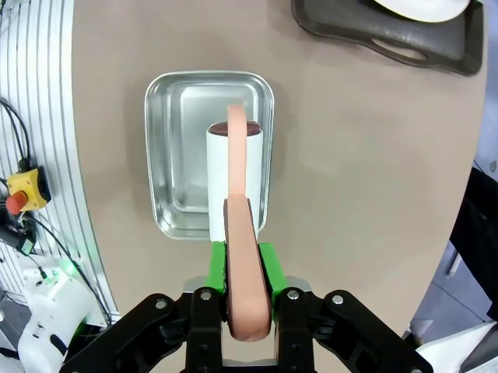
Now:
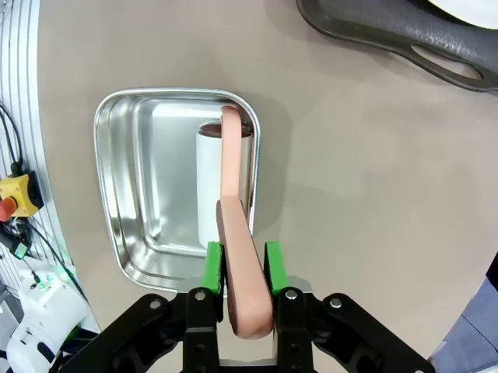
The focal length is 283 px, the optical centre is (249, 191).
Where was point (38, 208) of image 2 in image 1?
[46, 202]
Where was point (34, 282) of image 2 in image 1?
[40, 279]
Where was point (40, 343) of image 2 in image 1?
[52, 336]
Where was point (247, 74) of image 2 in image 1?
[254, 63]
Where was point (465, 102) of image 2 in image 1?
[417, 78]
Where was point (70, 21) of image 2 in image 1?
[105, 20]
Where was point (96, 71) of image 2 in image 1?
[131, 62]
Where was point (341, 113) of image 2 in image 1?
[324, 90]
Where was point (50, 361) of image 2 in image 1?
[63, 354]
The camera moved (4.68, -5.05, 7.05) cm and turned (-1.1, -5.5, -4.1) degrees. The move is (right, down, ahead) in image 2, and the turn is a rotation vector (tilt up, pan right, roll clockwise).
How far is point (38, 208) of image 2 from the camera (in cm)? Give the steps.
Same point in image 1: (46, 202)
Lens distortion: too large to triangulate
Depth ≈ 45.5 cm
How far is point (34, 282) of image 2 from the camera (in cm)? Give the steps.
Same point in image 1: (40, 279)
Lens distortion: too large to triangulate
Depth ≈ 53.7 cm
